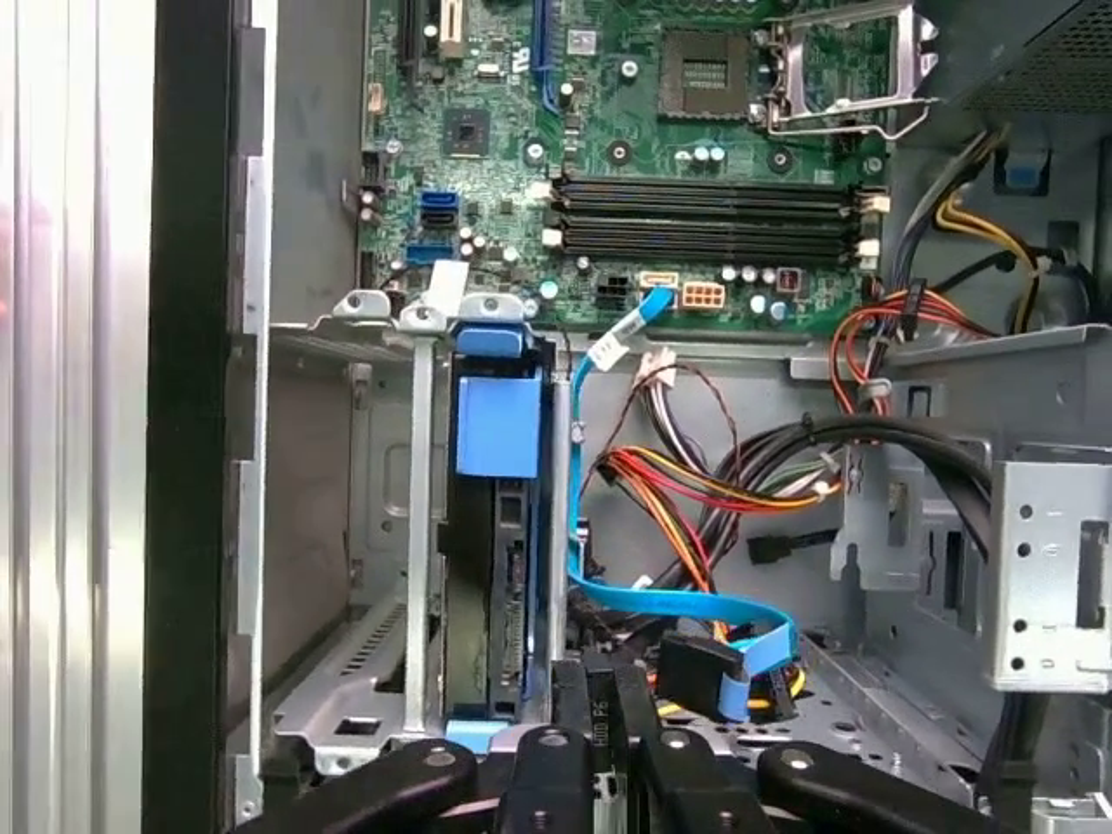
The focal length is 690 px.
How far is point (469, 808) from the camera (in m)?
0.10
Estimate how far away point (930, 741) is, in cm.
23.6
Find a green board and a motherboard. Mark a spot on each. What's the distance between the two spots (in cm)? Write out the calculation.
Green board: pixel (615, 108), depth ≈ 31.9 cm
Motherboard: pixel (581, 148), depth ≈ 32.0 cm
Offset in the image plane ≈ 2.5 cm
Depth offset = 32.0 - 31.9 = 0.1 cm
Straight-line distance = √(offset in the image plane² + depth offset²) = √(2.5² + 0.1²) = 2.5 cm
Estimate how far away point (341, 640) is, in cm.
27.8
